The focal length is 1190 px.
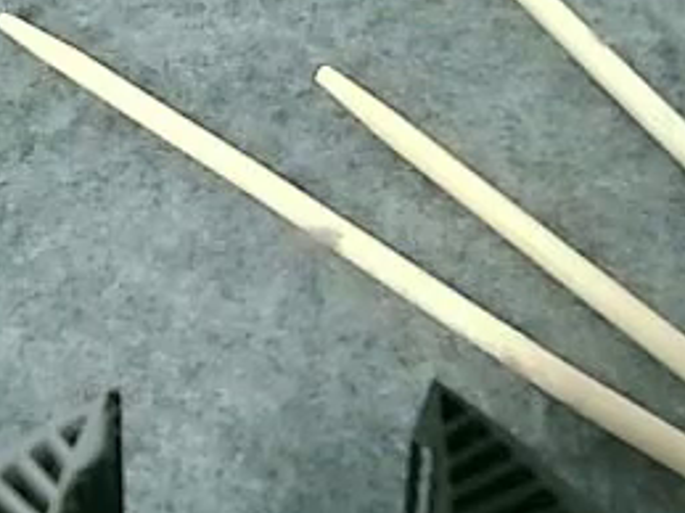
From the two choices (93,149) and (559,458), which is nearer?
(559,458)

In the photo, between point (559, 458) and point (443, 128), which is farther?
point (443, 128)

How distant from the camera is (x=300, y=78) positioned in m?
0.228

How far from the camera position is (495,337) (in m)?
0.200

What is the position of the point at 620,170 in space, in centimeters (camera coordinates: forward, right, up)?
(21.6, 4.8, 1.5)

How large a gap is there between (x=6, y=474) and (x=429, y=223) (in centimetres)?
11.3

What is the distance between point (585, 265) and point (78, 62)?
103 millimetres

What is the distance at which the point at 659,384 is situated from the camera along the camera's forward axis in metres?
0.197

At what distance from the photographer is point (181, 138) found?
0.219m

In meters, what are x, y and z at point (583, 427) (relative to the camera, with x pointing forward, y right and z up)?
(0.194, 0.038, -0.027)

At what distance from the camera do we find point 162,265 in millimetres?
209

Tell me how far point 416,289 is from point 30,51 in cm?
9.3

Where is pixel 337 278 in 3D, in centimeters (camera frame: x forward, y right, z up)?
(20.7, -0.1, -0.4)

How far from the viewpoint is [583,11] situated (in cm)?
23.2

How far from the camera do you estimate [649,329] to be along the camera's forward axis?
0.200m

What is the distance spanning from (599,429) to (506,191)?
0.148 ft

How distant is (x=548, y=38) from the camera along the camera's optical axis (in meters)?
0.230

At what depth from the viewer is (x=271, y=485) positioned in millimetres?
190

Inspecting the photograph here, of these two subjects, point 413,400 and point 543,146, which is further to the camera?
point 543,146

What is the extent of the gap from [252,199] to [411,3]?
0.053 m

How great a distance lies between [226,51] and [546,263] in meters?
0.074
